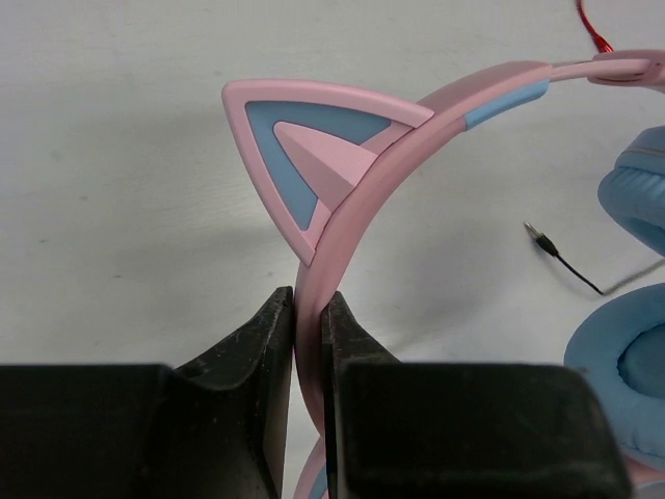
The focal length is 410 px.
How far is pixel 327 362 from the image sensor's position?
0.088m

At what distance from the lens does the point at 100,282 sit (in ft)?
0.822

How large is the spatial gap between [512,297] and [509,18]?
223 mm

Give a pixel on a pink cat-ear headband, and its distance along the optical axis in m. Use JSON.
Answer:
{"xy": [353, 199], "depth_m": 0.114}

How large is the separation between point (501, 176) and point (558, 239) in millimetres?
72

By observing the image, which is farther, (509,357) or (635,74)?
(509,357)

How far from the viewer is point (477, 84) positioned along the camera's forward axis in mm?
113

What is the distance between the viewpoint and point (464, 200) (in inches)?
12.21

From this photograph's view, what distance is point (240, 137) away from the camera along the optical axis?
4.40 inches

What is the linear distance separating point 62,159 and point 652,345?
0.321m

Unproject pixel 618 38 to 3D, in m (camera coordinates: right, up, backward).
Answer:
(0.253, 0.184, -0.347)

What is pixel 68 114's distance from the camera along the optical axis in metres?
0.248

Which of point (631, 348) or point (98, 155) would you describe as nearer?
point (631, 348)

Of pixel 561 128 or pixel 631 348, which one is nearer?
pixel 631 348

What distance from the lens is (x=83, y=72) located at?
25.0 centimetres

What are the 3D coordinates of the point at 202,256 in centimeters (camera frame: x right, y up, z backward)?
(-8.0, -0.2, -26.5)

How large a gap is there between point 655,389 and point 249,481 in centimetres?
16.6

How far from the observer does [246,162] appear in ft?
0.376
